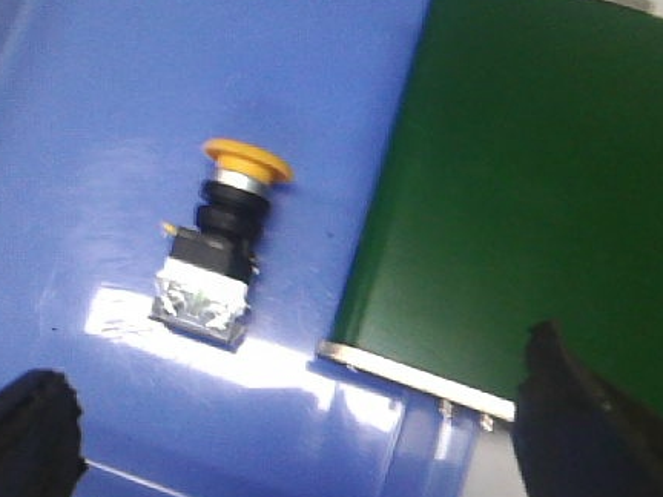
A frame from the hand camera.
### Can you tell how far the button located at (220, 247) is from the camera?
About 29.3 centimetres

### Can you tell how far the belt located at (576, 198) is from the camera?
About 26.9 centimetres

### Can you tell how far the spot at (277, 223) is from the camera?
About 32.6 centimetres

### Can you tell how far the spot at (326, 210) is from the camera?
About 32.8 centimetres

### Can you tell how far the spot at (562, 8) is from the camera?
About 28.5 centimetres

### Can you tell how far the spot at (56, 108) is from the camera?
About 33.2 centimetres

